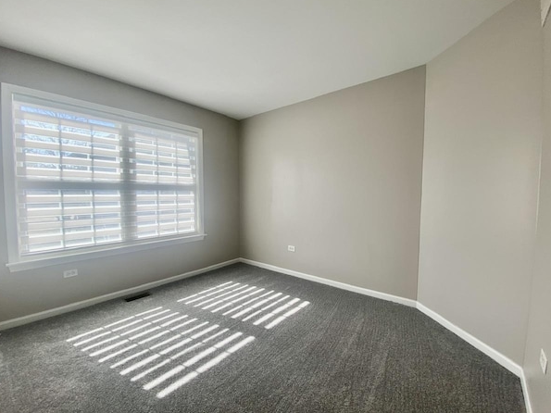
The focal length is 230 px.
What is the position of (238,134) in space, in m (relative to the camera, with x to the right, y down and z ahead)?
(-0.74, -1.40, 4.53)

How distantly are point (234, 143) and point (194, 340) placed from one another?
3.39 meters

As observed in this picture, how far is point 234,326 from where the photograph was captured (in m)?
2.34

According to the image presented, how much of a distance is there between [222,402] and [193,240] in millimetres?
2655

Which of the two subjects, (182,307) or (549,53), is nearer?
(549,53)

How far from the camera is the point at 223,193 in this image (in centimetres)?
428

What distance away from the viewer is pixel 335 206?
133 inches

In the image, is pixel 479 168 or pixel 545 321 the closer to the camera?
pixel 545 321

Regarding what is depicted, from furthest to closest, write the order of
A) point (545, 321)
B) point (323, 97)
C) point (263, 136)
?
point (263, 136) > point (323, 97) > point (545, 321)

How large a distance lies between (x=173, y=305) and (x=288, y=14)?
3186mm

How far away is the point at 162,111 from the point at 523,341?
453 centimetres

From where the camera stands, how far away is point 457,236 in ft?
7.47

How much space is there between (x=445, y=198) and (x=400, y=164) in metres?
0.65

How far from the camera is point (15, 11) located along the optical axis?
1751mm

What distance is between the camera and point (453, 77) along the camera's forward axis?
2316 millimetres

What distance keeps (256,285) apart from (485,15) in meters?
3.69

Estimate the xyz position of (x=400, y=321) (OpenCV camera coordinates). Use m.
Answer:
(1.30, 1.21, 2.46)

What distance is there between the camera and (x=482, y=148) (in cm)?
205

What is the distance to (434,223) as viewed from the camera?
2.53m

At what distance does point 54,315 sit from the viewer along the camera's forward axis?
2.46 metres

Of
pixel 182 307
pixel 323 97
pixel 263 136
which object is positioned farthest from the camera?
pixel 263 136

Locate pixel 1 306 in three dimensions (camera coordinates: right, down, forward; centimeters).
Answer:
(-268, 98, 217)

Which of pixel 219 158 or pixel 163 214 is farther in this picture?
pixel 219 158
